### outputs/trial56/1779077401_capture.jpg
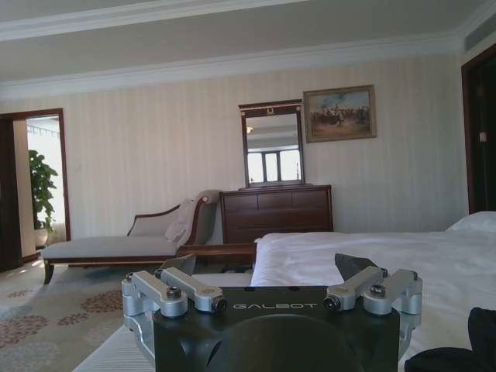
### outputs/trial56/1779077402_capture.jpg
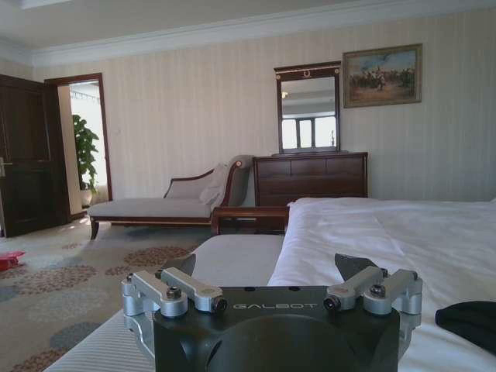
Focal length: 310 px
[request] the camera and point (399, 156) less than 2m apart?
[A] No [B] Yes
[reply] A
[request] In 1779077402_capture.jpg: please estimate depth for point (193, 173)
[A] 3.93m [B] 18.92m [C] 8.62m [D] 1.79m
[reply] A
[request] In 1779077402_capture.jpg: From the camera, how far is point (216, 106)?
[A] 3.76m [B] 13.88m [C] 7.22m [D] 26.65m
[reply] A
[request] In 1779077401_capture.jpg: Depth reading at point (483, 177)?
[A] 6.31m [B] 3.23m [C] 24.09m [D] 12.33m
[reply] B
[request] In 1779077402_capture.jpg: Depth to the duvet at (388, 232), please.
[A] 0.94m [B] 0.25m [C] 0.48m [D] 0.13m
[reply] A
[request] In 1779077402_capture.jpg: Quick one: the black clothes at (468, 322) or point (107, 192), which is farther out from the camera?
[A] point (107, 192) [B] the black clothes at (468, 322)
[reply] A
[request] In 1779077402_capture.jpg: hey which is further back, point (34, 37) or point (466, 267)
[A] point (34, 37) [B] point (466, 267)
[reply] A
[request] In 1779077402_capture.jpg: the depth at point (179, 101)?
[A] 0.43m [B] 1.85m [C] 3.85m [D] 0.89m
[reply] C
